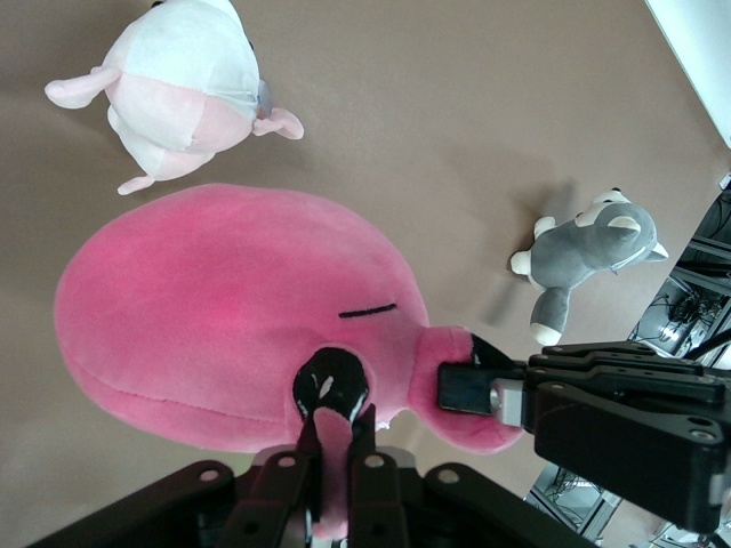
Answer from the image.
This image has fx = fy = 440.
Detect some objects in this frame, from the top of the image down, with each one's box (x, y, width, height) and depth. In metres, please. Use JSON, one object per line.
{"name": "white and pink plush toy", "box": [46, 0, 258, 195], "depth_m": 0.282}
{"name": "gray husky plush toy", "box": [511, 188, 157, 158], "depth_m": 0.631}

